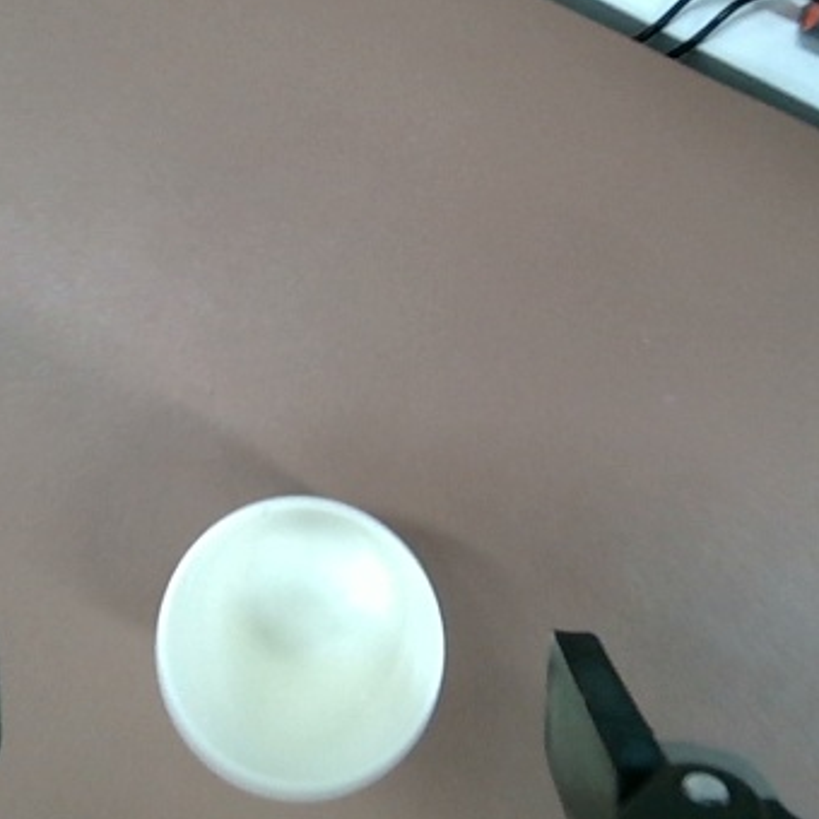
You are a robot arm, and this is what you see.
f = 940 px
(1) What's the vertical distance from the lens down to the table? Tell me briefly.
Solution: The camera is at 13.3 inches.
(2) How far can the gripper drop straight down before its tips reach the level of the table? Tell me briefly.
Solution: The tips are 6.6 inches up.
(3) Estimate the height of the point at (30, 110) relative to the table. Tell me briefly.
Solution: Its height is 0.0 inches.
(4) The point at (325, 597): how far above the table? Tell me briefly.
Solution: It's 2.6 inches up.
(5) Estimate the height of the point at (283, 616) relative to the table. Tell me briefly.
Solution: Its height is 2.5 inches.
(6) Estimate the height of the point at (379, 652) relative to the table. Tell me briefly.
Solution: It's 2.8 inches up.
